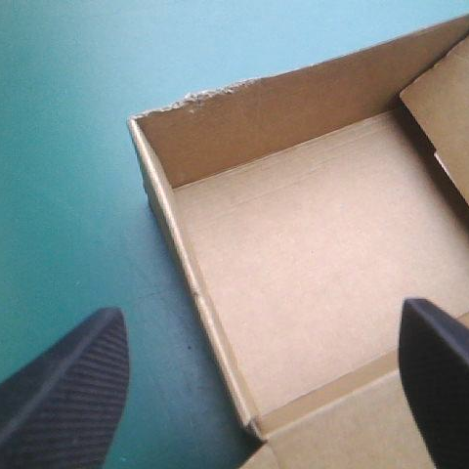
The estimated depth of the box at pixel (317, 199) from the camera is 0.391 m.
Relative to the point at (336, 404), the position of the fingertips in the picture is higher.
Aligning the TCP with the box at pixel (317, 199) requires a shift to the right.
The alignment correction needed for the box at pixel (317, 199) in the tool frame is 0.048 m to the right and 0.058 m down.
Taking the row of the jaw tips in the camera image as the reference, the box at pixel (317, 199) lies above it.
